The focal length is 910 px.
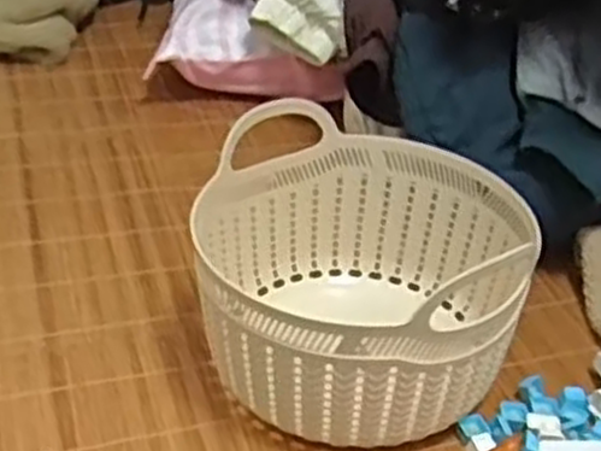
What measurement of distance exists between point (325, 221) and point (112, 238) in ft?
0.62

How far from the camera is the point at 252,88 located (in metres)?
0.98

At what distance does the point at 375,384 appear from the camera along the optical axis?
21.18 inches

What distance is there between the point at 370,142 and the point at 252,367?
22.3 cm

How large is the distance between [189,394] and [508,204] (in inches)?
10.35

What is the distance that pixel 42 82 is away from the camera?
100.8 centimetres

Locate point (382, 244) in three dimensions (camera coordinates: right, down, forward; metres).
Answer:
(0.068, 0.016, 0.742)

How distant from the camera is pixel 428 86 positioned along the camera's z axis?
75.1 cm

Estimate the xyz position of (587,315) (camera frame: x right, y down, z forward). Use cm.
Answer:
(23.4, 7.3, 72.6)

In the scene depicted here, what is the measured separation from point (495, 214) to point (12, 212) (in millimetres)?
417

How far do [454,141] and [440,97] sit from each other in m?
0.04

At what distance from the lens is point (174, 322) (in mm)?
699

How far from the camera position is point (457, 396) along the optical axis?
56.8cm

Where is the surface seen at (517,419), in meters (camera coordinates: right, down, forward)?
(0.150, 0.133, 0.615)

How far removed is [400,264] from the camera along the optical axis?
0.74 m

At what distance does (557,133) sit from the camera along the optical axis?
0.72m

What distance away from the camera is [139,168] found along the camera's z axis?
34.81 inches

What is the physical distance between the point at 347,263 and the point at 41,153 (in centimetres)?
33.5
